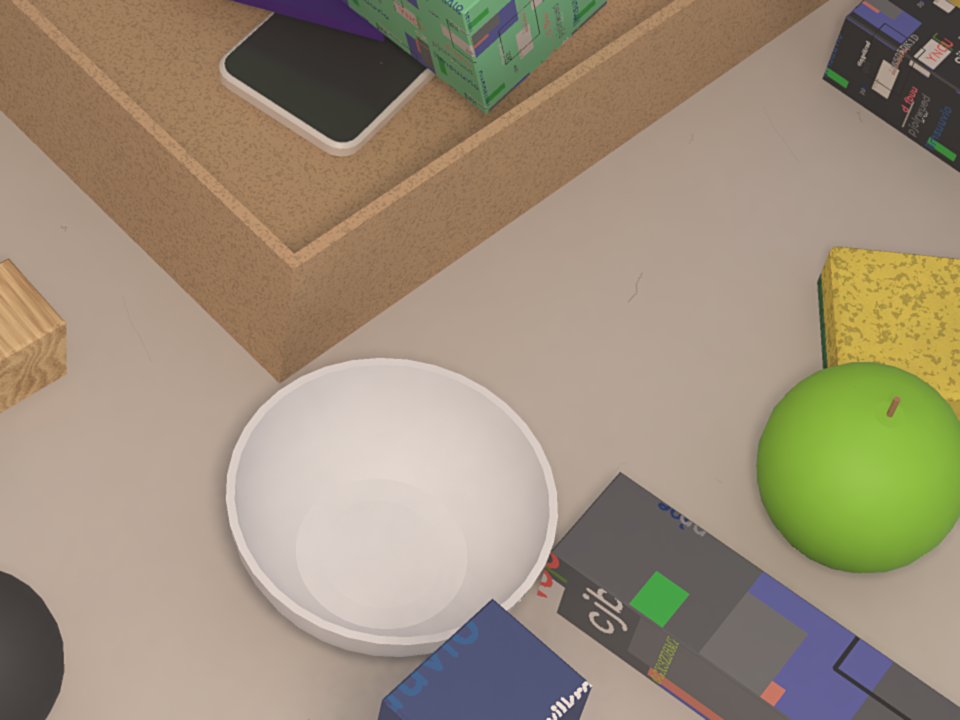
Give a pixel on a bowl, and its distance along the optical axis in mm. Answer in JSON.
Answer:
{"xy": [389, 504], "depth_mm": 909}

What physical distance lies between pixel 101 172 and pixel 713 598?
296 mm

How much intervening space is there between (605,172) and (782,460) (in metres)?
0.186

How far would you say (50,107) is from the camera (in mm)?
956

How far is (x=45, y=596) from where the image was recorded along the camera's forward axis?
34.34 inches

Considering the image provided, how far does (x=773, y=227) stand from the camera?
1.014 m

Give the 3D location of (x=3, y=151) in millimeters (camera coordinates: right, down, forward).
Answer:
(-194, -85, 983)

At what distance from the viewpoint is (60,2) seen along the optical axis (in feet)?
3.371

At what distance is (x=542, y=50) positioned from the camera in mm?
974

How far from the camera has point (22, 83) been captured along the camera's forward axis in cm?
96.4

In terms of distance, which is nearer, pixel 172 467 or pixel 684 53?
pixel 172 467

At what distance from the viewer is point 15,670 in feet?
2.597

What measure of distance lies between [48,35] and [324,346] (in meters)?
0.159

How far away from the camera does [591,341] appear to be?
96.9cm

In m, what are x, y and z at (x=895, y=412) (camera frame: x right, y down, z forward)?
(0.151, 0.019, 0.878)

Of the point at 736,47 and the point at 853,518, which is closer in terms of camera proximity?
the point at 853,518

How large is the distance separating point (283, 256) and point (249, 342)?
0.069 meters

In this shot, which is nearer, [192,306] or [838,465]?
[838,465]
